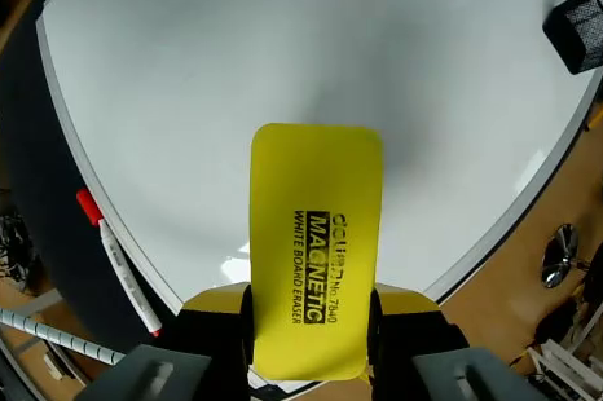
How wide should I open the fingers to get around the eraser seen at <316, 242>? 45 mm
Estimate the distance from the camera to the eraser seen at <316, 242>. 91 mm
